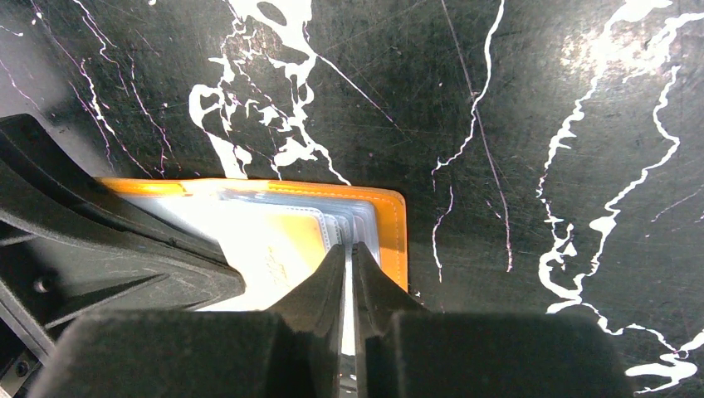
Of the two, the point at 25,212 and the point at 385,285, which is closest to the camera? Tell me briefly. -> Should be the point at 385,285.
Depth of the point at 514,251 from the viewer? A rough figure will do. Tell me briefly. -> Somewhere near 0.14 m.
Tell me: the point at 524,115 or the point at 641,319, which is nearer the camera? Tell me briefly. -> the point at 524,115
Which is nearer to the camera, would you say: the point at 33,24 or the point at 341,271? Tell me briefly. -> The closer one is the point at 341,271.
